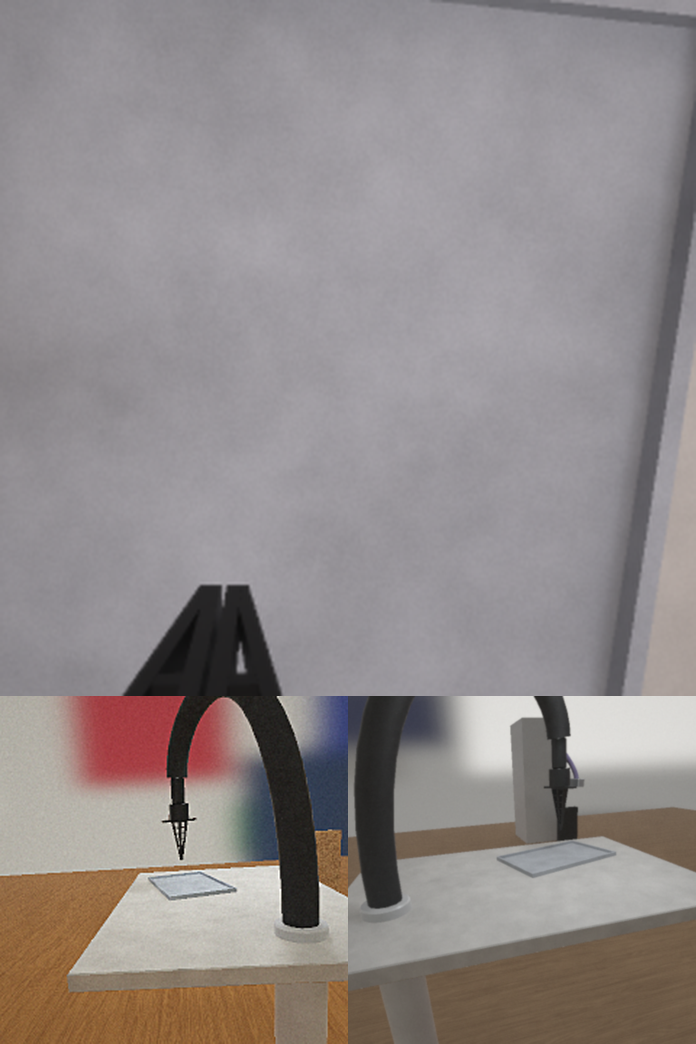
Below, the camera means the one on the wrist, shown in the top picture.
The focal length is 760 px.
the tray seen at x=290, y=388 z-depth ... 188 mm.
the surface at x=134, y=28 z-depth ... 174 mm.
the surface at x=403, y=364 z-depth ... 190 mm.
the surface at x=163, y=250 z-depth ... 181 mm.
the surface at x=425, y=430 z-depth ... 193 mm.
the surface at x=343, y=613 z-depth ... 197 mm.
